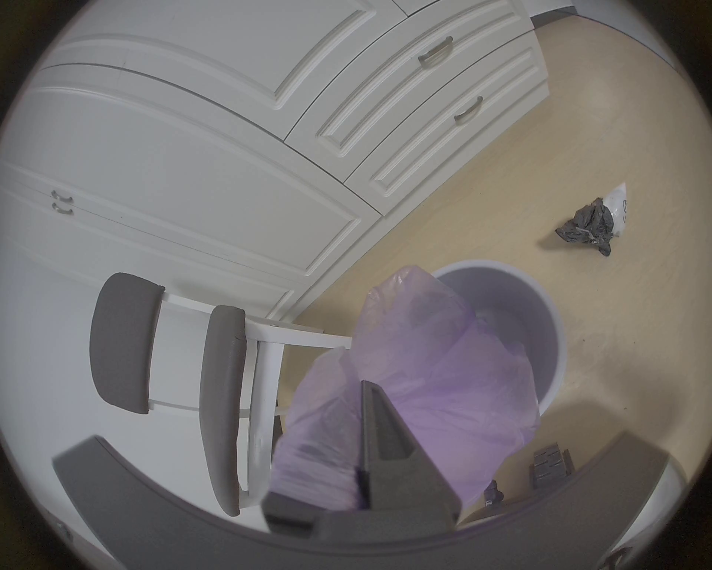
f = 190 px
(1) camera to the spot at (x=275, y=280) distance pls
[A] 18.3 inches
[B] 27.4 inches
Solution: [B]
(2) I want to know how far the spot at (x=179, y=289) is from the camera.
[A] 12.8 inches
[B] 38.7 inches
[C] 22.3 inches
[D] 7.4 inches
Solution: [C]
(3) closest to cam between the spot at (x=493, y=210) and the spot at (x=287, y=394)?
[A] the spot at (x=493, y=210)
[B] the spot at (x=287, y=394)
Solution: [A]
